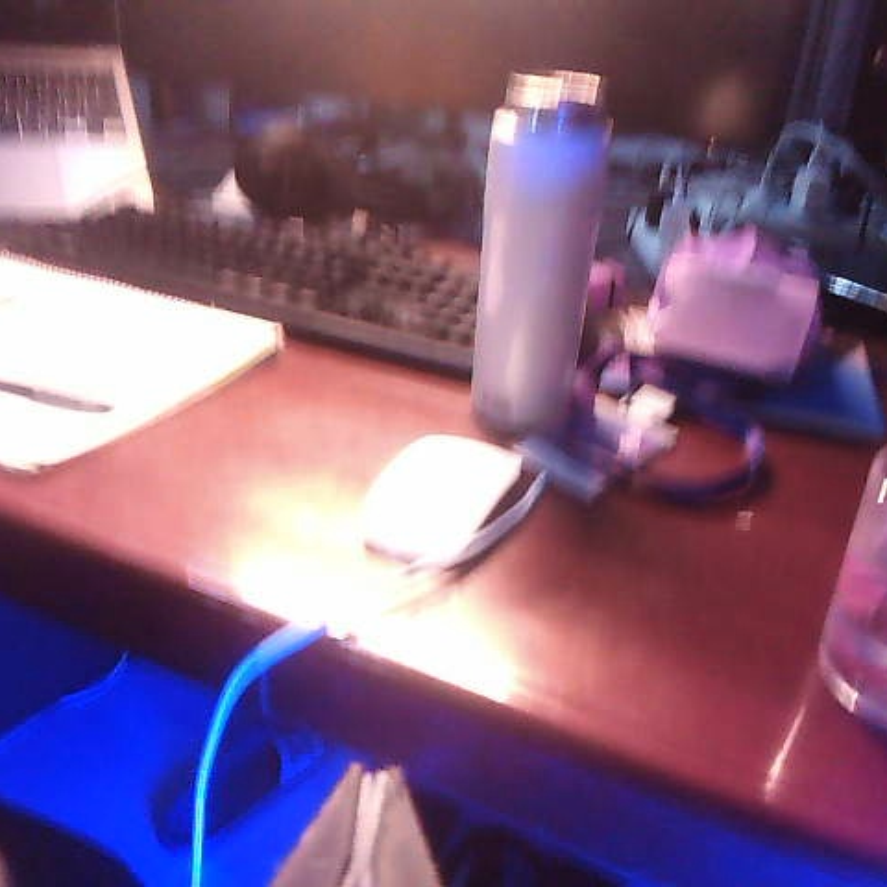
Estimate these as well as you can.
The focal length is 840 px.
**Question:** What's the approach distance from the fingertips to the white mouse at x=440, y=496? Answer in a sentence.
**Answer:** The approach-axis offset between the TCP and the white mouse at x=440, y=496 is 0.302 m.

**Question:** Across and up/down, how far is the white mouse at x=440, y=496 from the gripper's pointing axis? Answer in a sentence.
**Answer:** To line the gripper up with the white mouse at x=440, y=496 in its own frame, it should move 0.001 m left and 0.154 m down.

